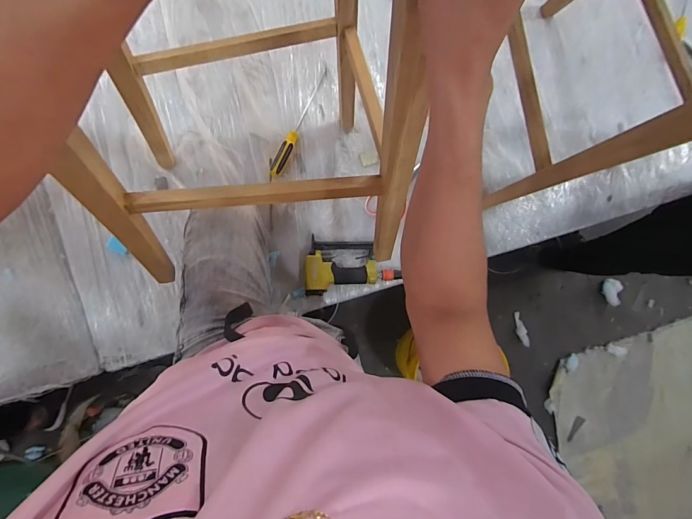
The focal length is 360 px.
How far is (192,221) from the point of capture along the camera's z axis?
27.68 inches

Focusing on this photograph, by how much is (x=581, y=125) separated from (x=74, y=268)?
49.66 inches

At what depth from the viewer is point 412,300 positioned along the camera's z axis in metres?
0.38

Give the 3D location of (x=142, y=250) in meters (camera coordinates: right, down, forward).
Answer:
(-0.320, -0.015, 0.572)

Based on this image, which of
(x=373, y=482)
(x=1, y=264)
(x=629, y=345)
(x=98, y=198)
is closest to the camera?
(x=373, y=482)

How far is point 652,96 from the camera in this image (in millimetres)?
912

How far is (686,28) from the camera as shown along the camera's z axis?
0.99m

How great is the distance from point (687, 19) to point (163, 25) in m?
1.34

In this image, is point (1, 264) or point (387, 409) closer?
point (387, 409)

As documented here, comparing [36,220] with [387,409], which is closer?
[387,409]

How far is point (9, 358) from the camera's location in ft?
2.52

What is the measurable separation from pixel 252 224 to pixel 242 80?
1.220ft

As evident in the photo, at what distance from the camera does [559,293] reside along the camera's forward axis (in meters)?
1.57

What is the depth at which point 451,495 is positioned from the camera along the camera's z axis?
0.701 feet

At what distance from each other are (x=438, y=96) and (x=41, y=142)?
0.25m

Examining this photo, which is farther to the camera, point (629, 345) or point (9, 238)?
point (629, 345)

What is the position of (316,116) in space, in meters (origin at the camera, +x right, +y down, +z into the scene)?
(-0.069, -0.340, 0.870)

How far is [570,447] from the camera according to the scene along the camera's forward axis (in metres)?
1.58

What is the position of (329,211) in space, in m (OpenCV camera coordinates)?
(-0.039, -0.113, 0.860)

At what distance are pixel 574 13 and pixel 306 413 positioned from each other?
118.0 cm

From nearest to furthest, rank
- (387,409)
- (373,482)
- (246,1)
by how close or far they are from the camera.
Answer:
1. (373,482)
2. (387,409)
3. (246,1)

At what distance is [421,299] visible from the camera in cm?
37.0

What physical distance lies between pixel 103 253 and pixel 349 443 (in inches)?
31.28
